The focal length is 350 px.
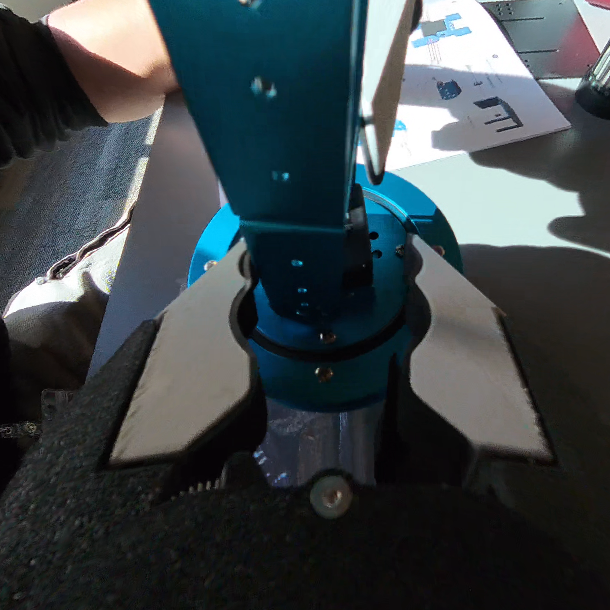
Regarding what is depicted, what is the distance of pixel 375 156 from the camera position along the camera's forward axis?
11.5 cm

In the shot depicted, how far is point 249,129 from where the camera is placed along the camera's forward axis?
0.228ft

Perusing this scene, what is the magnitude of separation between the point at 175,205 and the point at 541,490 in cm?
28.7

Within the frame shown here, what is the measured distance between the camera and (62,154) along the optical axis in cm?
150.5

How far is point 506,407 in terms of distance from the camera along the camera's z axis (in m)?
0.067

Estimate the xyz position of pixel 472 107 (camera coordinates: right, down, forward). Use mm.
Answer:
(145, -171, 271)

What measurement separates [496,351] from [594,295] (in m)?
0.180

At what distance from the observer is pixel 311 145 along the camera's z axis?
71mm

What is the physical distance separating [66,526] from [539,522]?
70mm

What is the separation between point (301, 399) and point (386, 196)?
0.096 meters

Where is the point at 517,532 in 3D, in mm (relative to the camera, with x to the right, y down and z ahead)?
(30, 31, 48)

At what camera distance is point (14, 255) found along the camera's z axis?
51.83 inches

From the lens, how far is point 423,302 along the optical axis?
3.73 inches

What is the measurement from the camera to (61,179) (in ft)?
4.742

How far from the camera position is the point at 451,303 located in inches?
3.63

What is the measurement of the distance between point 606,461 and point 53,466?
3.70 inches

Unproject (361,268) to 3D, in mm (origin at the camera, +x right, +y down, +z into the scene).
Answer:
(21, -14, 124)
